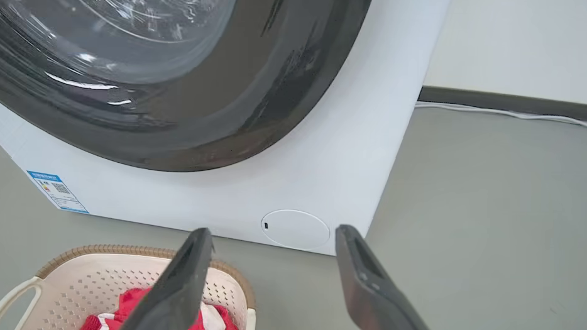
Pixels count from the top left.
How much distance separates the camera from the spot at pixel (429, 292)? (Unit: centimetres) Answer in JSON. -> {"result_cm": 49.6}
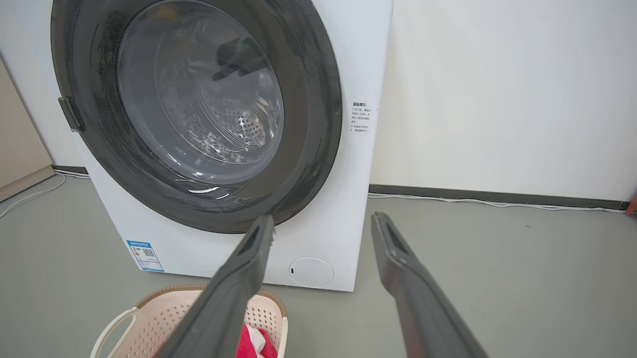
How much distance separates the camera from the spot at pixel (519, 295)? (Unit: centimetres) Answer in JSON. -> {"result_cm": 62.1}
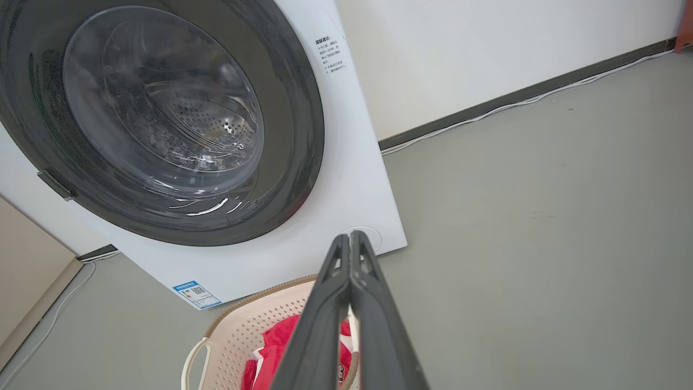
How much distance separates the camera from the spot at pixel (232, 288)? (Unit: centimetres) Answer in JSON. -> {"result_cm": 67.7}
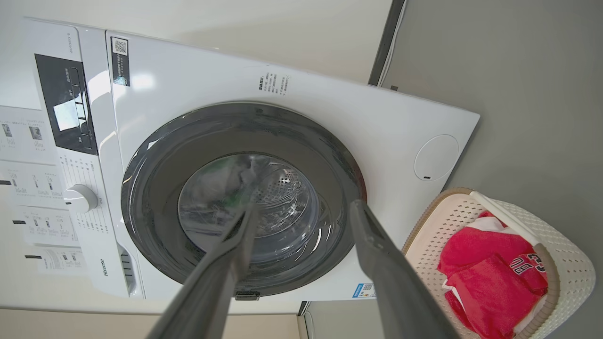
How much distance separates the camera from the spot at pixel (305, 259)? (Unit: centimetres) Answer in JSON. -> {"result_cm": 56.5}
